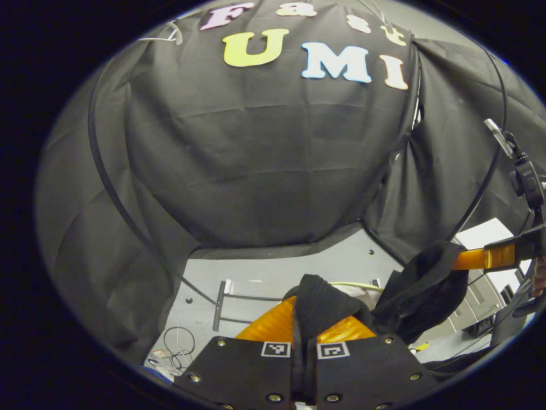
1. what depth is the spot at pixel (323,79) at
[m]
about 0.606 m
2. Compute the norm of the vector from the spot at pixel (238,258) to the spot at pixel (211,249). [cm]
about 19.8 cm
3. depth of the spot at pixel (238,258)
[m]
about 1.061 m
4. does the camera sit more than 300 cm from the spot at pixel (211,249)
nope
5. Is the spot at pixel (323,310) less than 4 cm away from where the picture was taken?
nope
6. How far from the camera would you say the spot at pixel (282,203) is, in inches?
about 37.5 in
